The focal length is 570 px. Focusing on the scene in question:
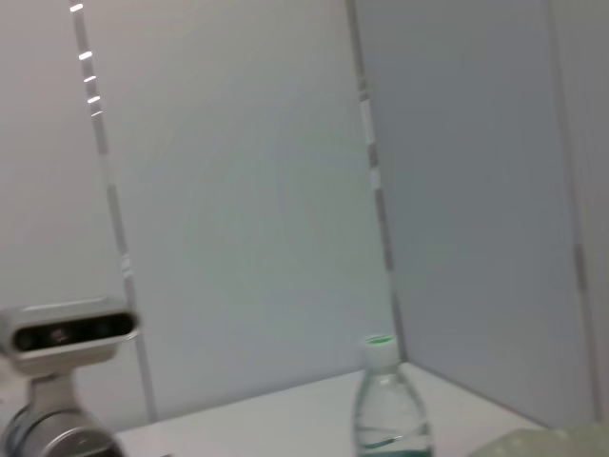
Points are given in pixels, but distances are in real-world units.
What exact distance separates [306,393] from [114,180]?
40.9 centimetres

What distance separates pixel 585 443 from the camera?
1.652ft

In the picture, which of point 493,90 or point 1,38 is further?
point 1,38

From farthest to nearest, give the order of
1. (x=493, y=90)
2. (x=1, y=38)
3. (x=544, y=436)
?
(x=1, y=38) > (x=493, y=90) > (x=544, y=436)

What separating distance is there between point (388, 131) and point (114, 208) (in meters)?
0.407

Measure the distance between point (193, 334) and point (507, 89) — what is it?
21.10 inches

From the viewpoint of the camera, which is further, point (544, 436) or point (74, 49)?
point (74, 49)

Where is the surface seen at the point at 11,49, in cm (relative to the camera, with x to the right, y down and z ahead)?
(-38.8, -23.4, 75.4)

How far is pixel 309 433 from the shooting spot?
709 millimetres

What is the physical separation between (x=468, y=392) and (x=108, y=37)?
68.0cm

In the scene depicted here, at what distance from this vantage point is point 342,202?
0.898 m

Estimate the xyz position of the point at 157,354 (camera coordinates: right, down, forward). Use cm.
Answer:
(-22.0, 17.8, 82.9)

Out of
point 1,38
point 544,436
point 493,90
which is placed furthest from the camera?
point 1,38

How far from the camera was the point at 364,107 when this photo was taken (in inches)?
35.45

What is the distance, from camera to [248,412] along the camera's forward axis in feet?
2.631

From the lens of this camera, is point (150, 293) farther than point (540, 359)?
Yes

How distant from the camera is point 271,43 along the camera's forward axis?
0.855 m

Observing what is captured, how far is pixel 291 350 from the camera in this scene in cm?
88.6

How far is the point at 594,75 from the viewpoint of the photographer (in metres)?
0.506

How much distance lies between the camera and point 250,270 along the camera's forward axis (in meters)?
0.861

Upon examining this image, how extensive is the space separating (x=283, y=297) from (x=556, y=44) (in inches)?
20.22

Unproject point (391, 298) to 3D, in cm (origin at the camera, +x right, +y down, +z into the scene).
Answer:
(13.0, 11.0, 92.9)

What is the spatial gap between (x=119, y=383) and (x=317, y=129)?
46.8 cm
